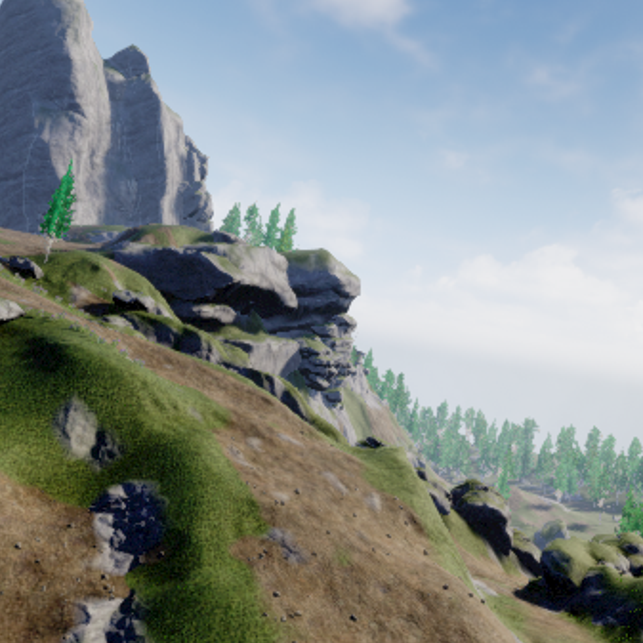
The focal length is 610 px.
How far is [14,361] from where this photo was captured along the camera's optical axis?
37.7 metres

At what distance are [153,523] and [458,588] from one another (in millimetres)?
13546

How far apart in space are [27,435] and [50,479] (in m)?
2.73

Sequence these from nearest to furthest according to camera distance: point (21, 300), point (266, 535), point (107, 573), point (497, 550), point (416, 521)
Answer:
1. point (107, 573)
2. point (266, 535)
3. point (416, 521)
4. point (21, 300)
5. point (497, 550)

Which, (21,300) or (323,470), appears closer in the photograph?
(323,470)

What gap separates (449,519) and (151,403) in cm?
3056

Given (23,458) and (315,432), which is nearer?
(23,458)

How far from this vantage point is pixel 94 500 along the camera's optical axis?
31.0 meters

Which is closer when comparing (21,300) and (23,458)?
(23,458)

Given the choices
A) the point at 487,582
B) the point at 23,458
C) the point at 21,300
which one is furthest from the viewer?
the point at 21,300

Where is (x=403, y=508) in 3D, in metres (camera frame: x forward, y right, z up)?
(36.07, 4.81, -10.06)

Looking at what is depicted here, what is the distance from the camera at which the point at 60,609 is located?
2481cm

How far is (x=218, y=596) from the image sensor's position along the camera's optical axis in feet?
81.6

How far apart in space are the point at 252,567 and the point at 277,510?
4.48 meters

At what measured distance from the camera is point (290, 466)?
37.0 m

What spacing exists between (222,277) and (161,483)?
49426 mm

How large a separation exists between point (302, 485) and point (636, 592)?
65.9ft

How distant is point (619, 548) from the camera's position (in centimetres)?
4785

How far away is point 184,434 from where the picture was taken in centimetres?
3611

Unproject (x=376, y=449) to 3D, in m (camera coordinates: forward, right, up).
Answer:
(46.66, 4.31, -8.90)

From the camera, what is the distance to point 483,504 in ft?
193

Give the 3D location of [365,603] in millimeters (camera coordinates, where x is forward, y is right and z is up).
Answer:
(26388, 1941, -10840)

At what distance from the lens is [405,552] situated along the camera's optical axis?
3171cm
